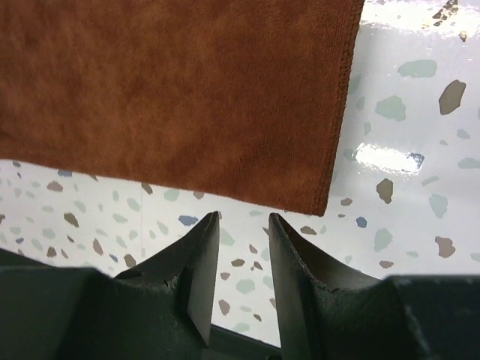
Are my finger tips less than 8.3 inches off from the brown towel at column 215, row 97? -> yes
